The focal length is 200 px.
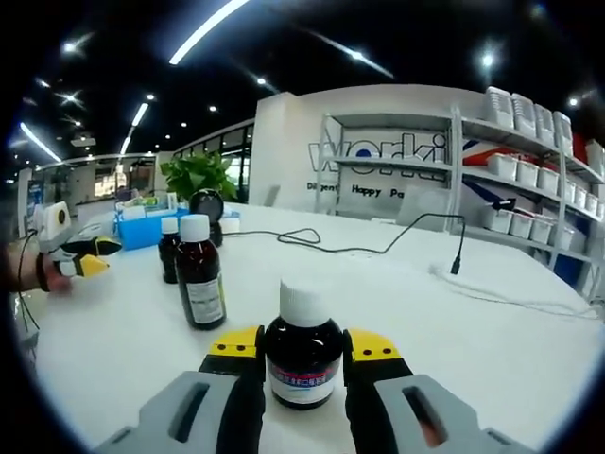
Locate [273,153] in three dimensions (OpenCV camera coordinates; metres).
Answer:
(-0.609, -1.297, 3.078)

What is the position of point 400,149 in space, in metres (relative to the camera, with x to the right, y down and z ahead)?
(1.147, -1.060, 2.231)

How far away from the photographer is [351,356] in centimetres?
7.5

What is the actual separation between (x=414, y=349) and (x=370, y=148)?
2681mm

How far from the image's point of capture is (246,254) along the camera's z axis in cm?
40.9

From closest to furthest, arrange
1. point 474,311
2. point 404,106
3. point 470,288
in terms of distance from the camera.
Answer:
point 474,311
point 470,288
point 404,106

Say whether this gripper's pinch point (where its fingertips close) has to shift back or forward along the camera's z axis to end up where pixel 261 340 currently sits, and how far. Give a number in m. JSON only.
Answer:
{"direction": "back", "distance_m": 0.038}

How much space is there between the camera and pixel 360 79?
7.439ft

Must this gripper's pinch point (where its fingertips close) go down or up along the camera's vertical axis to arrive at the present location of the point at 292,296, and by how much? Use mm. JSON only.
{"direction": "up", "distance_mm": 27}

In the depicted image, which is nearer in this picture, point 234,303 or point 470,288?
point 234,303

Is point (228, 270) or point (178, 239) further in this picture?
point (228, 270)

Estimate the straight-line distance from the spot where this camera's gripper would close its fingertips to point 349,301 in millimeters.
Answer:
143

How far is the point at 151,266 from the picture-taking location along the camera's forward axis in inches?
11.58

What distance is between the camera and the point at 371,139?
239.2 cm

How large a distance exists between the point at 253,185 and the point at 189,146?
3.875 meters

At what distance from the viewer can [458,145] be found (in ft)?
4.516

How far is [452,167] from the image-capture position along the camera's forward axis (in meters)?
1.472

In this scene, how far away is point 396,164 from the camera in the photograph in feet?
6.750

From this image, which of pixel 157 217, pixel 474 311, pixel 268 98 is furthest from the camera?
pixel 268 98

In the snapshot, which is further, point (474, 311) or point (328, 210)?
point (328, 210)

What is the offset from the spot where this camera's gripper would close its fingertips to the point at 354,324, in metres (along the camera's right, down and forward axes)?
(0.038, 0.050, 0.080)

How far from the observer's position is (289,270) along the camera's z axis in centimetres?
34.7

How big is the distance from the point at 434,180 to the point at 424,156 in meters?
0.320

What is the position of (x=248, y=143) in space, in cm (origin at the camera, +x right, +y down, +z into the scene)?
(-140.8, -200.9, 403.6)

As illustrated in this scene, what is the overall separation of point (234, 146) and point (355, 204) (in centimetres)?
336.4

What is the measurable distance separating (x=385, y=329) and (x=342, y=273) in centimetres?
15.7

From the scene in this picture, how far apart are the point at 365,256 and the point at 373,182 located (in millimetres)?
2285
